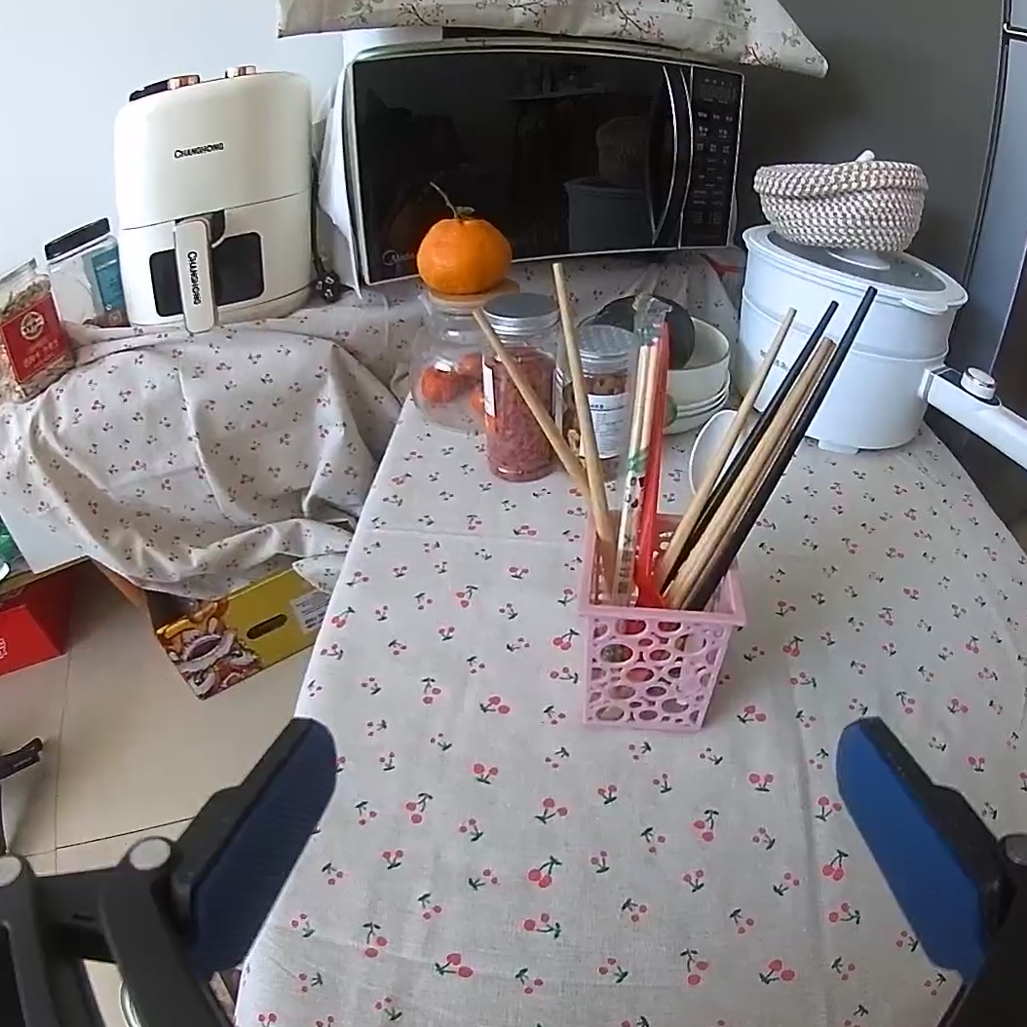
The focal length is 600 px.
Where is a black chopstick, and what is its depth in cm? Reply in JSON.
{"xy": [704, 590], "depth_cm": 29.4}
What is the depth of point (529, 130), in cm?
49.2
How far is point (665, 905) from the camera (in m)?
0.251
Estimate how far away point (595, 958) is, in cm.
23.1
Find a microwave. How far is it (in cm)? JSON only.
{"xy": [586, 146], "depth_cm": 52.6}
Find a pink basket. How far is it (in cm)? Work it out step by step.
Position in the image: (650, 665)
Opposite edges: (584, 625), (725, 652)
Size in pixels = √((725 - 584)² + (652 - 625)²) = 144 px
Physical size ≈ 7.1 cm
Distance from the camera = focal length · physical size / size in pixels = 600 · 7.1 / 144 = 29.6 cm
